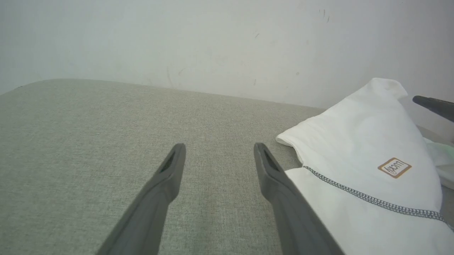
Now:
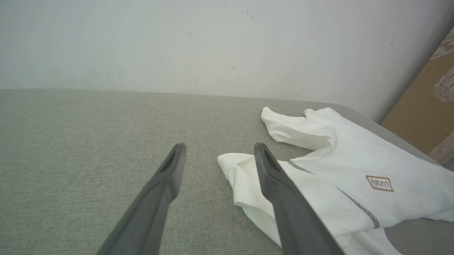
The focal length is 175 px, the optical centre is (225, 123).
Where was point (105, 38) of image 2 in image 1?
[171, 35]
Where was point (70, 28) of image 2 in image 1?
[141, 23]
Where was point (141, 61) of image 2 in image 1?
[202, 61]
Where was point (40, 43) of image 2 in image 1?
[111, 36]
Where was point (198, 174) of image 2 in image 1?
hidden
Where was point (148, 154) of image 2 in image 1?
[229, 170]
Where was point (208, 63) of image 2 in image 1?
[270, 67]
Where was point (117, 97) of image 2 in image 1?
[183, 97]
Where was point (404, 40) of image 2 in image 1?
out of view
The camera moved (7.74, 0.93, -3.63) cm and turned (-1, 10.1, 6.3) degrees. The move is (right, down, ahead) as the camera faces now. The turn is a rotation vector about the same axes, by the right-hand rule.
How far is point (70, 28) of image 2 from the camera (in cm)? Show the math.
Match in image 1: (141, 23)
Lens distortion: too large to triangulate
Estimated depth ≈ 42.9 cm
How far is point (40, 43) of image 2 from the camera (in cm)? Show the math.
Match in image 1: (111, 36)
Lens distortion: too large to triangulate
Estimated depth ≈ 42.9 cm
